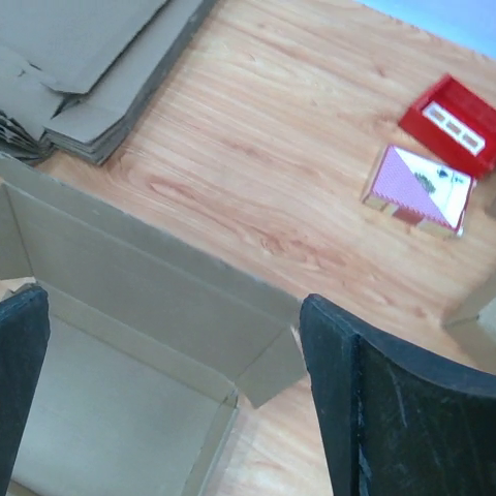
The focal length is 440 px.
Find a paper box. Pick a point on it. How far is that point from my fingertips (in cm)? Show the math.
Where the fingertips would meet: at (173, 299), depth ≈ 14.9 cm
Paper box: at (419, 190), depth ≈ 42.9 cm
Ahead = object depth - fingertip depth = 42.9 - 14.9 = 28.0 cm
Right of the fingertips ≈ 22.8 cm
Down from the fingertips ≈ -7.1 cm
Straight-line distance = √(ahead² + right² + down²) = √(28.0² + 22.8² + (-7.1)²) = 36.8 cm
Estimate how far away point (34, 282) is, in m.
0.407
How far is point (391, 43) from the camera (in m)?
0.520
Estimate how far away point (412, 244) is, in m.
0.431
